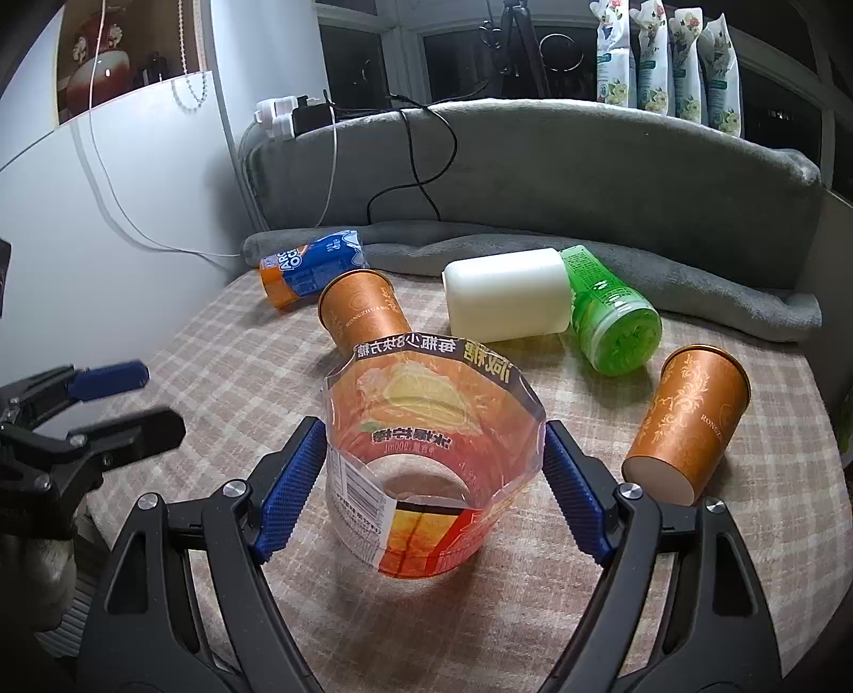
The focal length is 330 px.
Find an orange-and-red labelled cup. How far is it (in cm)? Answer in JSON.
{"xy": [360, 309], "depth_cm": 23.8}
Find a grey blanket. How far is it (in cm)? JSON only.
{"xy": [383, 236], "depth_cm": 39.6}
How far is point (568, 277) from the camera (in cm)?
22.9
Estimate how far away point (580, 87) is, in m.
1.028
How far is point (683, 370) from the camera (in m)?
0.150
